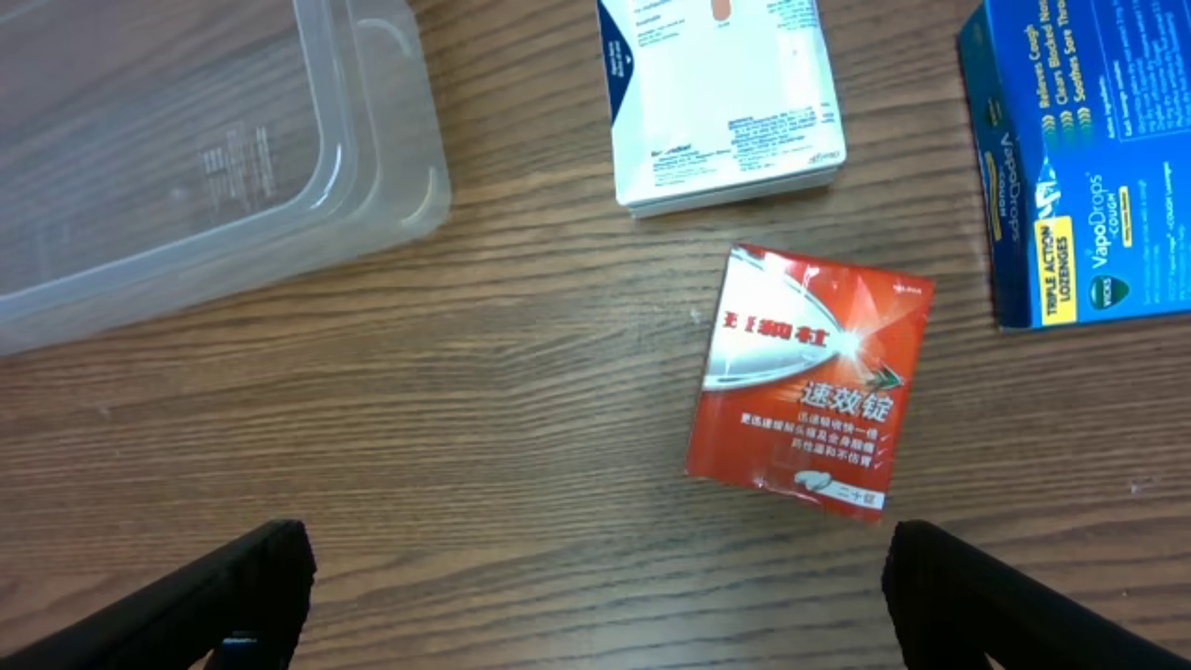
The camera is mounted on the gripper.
Edge to edge, the red box near (810, 380) spans 6.7 cm.
Seen from the camera, the white box near (722, 93) lies at a depth of 21.0 cm.
From the lens, the blue box near (1091, 159) is about 18.8 cm away.
The distance from the camera to the red box near (810, 380) is 21.0 cm.
